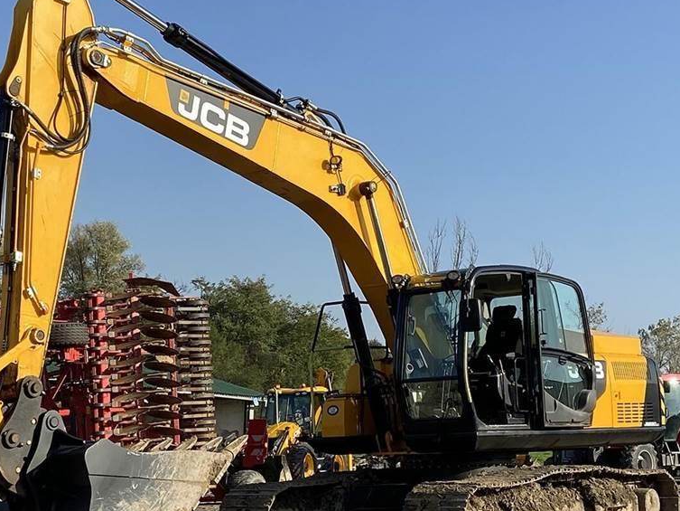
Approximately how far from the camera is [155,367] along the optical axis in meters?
11.8

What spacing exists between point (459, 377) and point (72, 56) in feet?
14.1

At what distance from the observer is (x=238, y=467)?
601 inches

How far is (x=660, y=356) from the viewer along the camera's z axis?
63902 mm

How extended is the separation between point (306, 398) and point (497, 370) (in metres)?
10.8

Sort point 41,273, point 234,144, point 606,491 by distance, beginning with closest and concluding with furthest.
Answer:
point 41,273
point 234,144
point 606,491

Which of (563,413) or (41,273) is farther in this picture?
(563,413)

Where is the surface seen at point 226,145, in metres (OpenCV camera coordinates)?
(-1.00, -0.97, 8.78)

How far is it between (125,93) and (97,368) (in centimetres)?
462

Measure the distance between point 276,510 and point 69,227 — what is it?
362cm

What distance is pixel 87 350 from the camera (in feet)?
38.6

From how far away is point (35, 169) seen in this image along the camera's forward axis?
289 inches

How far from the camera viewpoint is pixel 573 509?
993 centimetres

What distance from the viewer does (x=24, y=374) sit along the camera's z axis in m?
6.76

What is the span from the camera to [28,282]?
7.07 metres

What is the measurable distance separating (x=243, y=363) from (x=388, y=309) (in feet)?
123

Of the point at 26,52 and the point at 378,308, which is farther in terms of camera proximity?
the point at 378,308

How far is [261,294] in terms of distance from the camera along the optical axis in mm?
49271

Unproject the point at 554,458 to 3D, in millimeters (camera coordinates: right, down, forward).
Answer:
(3845, 3621, 17976)

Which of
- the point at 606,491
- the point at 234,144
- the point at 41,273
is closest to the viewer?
the point at 41,273

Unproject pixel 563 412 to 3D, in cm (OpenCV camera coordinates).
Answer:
(217, 152, 975)

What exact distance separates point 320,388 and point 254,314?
35.1 m

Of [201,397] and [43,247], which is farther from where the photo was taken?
[201,397]
